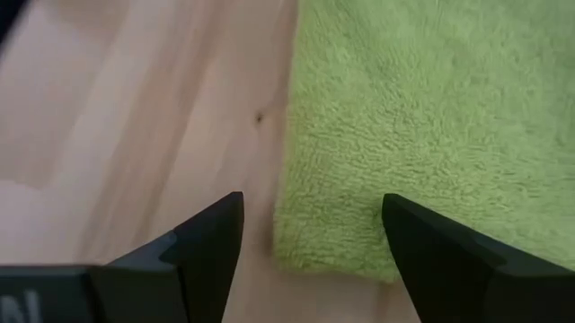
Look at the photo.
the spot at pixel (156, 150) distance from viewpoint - 123 mm
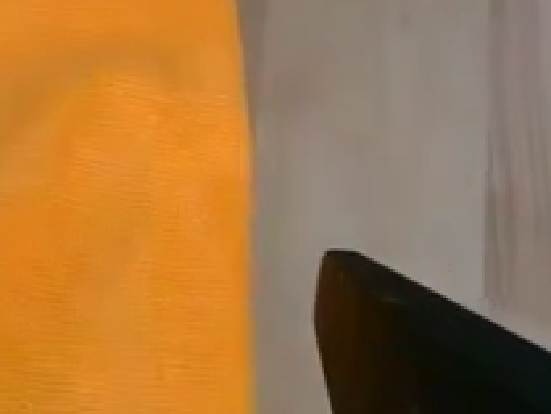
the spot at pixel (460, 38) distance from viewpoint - 350 mm
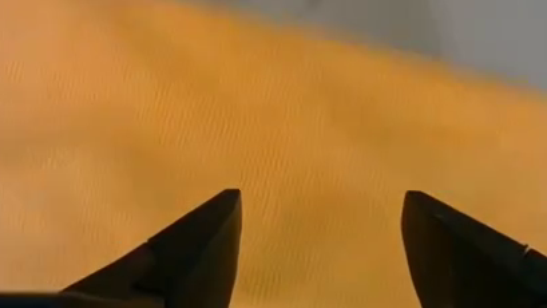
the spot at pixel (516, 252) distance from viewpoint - 70 mm
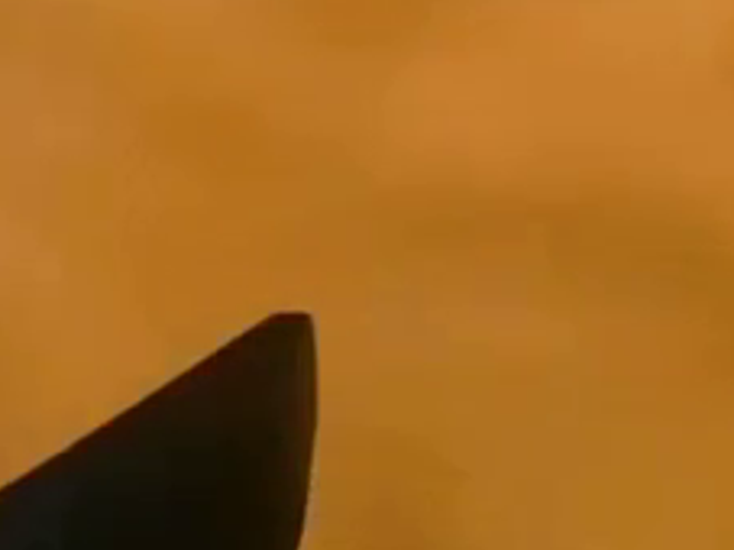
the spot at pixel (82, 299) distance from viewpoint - 152 mm
